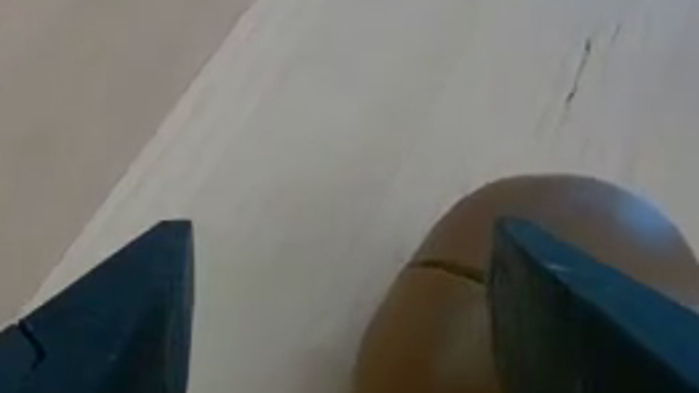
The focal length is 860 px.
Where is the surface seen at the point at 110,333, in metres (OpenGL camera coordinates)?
(-0.021, -0.012, -0.073)

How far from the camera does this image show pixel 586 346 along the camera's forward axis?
7.8cm

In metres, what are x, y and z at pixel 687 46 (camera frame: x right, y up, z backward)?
(0.086, 0.039, -0.231)

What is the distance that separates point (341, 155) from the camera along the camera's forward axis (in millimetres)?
183

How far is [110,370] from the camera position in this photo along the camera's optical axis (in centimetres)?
6.8

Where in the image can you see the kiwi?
(463, 383)

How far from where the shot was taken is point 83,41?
0.17 meters

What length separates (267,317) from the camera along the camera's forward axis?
16.4 cm

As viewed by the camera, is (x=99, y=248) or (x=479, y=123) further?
(x=479, y=123)

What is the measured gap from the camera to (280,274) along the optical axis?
16.8 centimetres

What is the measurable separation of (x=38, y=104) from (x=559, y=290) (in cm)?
11.5

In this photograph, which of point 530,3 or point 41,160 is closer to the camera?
point 41,160

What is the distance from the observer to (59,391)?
0.06 meters

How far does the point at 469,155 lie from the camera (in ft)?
0.64

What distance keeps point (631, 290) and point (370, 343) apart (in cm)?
6.7

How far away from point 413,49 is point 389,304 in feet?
0.24

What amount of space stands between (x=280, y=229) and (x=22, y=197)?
0.165ft

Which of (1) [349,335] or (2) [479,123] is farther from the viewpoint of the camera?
(2) [479,123]
